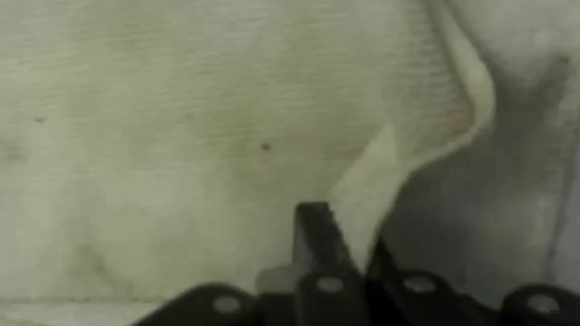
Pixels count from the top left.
camera depth of the surface at (x=179, y=153) (cm) ... 19.6
the surface at (x=433, y=229) distance from lens (cm) ... 19.2
the surface at (x=325, y=64) depth value (cm) ... 17.9
camera depth of the surface at (x=84, y=97) (cm) ... 19.5
range to the surface at (x=474, y=23) (cm) ... 17.0
